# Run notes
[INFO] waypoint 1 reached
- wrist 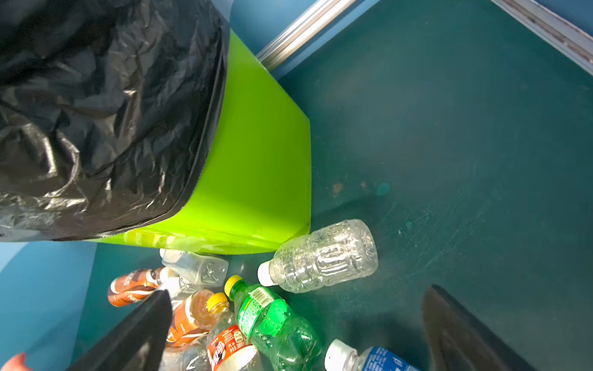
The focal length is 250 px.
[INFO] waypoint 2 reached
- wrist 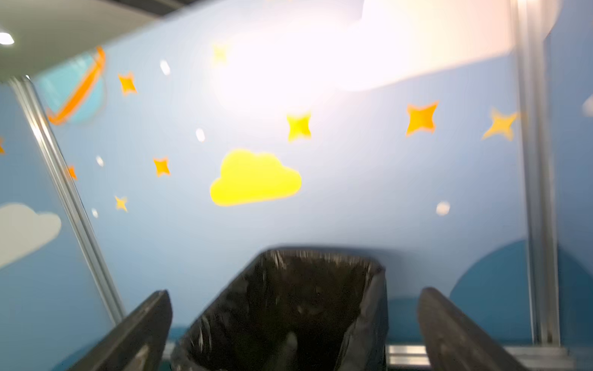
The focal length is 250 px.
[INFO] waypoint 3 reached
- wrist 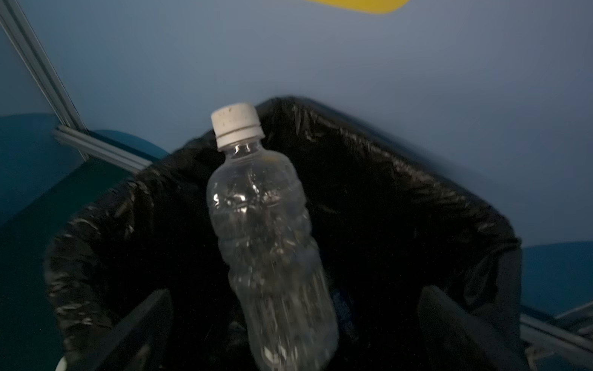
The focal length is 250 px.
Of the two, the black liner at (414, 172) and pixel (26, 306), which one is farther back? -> Pixel (26, 306)
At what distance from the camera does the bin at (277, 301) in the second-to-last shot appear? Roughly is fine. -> 64 centimetres
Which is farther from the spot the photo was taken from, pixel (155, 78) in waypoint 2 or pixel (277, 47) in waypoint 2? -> Pixel (155, 78) in waypoint 2
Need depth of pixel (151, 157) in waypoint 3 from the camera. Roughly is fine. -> 65 centimetres
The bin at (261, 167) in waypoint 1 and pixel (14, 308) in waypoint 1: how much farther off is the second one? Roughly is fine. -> 35 centimetres
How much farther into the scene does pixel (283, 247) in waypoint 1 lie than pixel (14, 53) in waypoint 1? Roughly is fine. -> 22 centimetres
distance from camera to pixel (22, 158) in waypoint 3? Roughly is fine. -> 58 centimetres
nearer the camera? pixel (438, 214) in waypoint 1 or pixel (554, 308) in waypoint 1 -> Pixel (554, 308) in waypoint 1
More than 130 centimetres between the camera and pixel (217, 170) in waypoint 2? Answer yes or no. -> No
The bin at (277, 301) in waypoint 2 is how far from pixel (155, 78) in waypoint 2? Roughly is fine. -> 59 centimetres
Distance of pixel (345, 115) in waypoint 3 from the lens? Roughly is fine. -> 38 centimetres
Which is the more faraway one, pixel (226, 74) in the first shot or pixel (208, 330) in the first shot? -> Pixel (208, 330) in the first shot
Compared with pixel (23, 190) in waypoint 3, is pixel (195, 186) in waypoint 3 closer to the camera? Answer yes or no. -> Yes
